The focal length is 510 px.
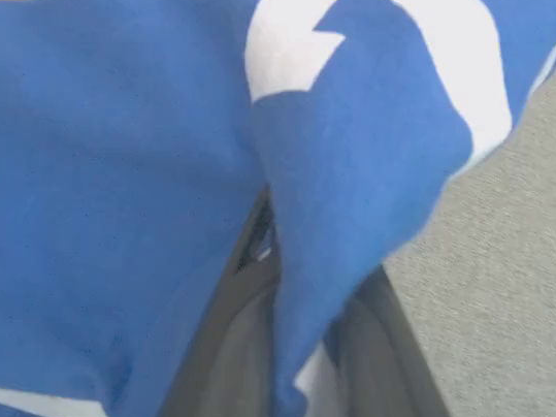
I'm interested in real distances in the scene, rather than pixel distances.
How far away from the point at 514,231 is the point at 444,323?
0.207 ft

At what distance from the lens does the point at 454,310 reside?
0.239m

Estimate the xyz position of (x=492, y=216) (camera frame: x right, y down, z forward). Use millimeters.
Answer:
(108, 4, 256)

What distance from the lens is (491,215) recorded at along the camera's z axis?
0.256 meters

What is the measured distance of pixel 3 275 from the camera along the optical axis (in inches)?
7.03

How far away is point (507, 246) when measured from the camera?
25.4 centimetres

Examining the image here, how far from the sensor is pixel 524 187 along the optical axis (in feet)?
0.872

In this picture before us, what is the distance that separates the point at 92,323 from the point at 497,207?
0.644ft

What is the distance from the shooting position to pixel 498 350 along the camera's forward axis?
241 millimetres

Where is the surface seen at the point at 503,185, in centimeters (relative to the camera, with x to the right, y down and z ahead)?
(11.8, -1.2, 26.3)

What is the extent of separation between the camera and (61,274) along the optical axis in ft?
0.584

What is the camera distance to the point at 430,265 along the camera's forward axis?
24.1 cm

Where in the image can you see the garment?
(71, 160)
